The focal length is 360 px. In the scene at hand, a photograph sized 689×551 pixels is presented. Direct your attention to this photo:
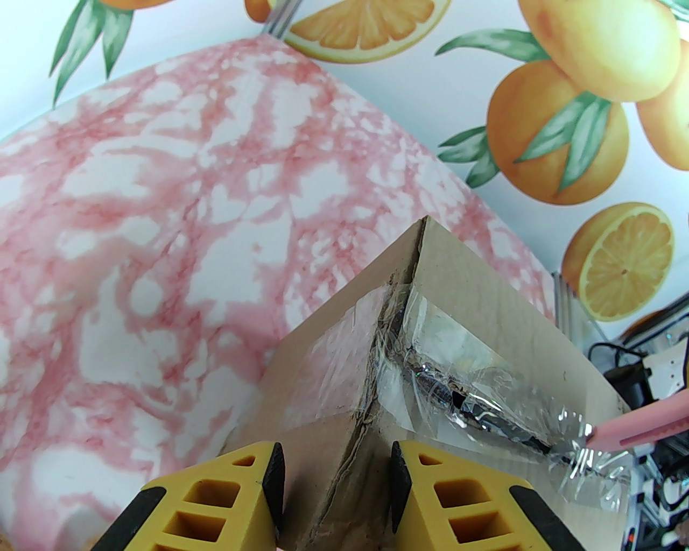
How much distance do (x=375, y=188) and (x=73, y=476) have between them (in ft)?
1.374

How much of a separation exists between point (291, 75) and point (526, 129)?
0.392 metres

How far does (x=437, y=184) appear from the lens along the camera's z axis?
1.704 feet

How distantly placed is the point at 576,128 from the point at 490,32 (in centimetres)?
21.3

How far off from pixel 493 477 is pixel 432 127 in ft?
2.029

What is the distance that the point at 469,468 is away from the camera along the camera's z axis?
2.78 inches

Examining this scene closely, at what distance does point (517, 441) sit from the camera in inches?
4.79

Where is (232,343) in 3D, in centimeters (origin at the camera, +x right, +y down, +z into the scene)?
(-7.3, 4.7, 25.0)

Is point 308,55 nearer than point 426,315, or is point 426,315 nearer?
point 426,315

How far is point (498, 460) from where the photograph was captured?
0.111 meters

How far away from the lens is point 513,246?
0.562m

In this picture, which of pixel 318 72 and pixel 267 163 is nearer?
pixel 267 163

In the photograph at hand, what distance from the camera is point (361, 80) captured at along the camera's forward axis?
22.77 inches

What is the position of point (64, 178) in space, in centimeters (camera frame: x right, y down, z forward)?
(-22.9, -8.3, 23.0)

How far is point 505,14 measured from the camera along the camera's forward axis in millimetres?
393

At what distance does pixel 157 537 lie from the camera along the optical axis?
45 millimetres

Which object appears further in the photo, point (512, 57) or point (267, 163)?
point (512, 57)

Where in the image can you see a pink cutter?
[641, 424]
